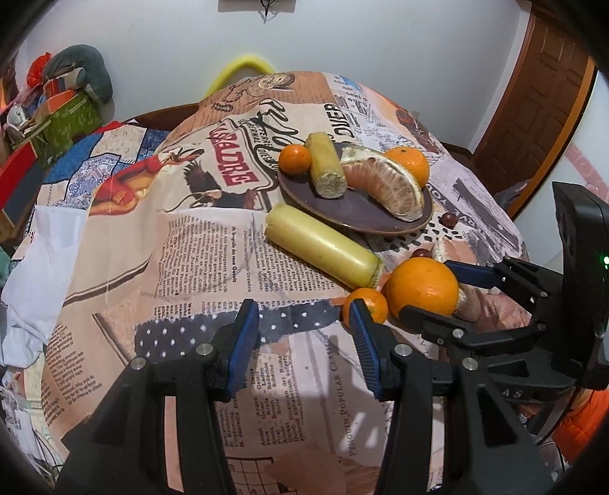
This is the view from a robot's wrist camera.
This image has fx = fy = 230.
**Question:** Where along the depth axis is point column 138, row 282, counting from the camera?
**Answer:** approx. 6.7 inches

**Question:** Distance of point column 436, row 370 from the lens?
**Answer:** approx. 2.6 inches

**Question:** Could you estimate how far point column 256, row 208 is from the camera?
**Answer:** approx. 8.9 inches

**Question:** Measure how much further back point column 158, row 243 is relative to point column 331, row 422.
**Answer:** approx. 2.6 inches

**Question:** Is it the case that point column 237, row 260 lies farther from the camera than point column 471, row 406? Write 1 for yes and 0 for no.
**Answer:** 1

